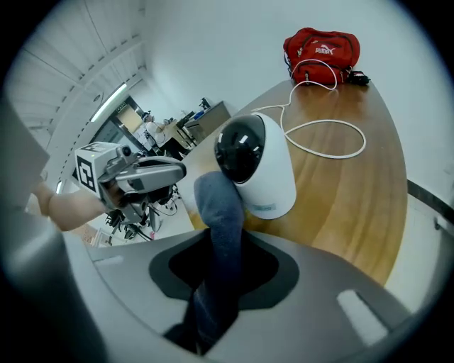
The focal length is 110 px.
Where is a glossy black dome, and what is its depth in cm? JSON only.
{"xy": [240, 142], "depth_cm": 9.5}
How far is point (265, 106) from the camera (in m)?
0.379
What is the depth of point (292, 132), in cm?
20.8
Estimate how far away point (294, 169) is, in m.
0.155
